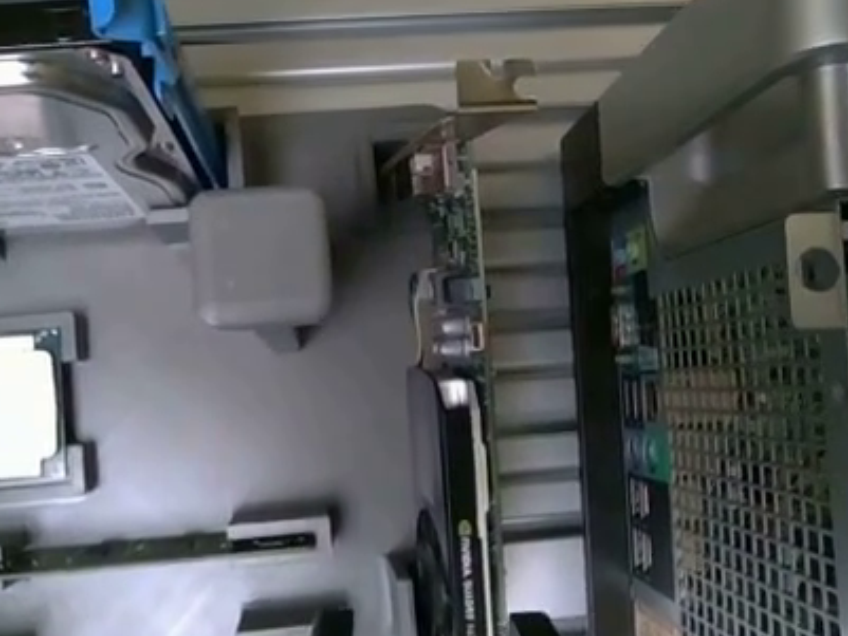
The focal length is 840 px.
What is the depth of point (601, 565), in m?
0.300
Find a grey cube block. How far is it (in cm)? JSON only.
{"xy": [256, 241], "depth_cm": 17.2}
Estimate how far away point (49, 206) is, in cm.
26.0
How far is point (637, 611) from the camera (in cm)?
29.4
